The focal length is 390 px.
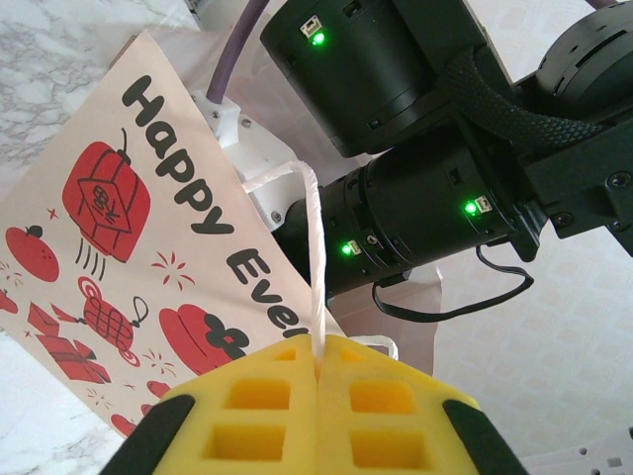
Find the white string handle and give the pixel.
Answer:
[316, 257]

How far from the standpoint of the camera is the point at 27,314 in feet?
0.853

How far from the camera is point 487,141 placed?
0.138 meters

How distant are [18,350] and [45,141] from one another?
0.193 m

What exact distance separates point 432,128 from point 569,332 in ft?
1.846

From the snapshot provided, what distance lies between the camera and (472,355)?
64.8 centimetres

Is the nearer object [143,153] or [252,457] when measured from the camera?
[252,457]

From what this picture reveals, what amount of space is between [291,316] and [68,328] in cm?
17.4

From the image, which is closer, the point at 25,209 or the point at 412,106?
the point at 412,106

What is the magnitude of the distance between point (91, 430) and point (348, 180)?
0.290 metres

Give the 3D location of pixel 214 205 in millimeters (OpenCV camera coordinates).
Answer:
(-40, -12, 153)

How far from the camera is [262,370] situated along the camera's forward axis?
7.3 cm

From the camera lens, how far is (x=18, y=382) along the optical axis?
280 mm

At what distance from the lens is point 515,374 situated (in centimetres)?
62.3

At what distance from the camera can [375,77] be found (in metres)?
0.132

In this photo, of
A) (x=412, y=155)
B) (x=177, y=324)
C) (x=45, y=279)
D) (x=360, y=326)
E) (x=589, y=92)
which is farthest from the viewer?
(x=360, y=326)

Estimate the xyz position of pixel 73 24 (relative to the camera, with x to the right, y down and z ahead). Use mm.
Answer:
(-274, -240, 435)

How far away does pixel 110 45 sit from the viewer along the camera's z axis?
0.464 meters
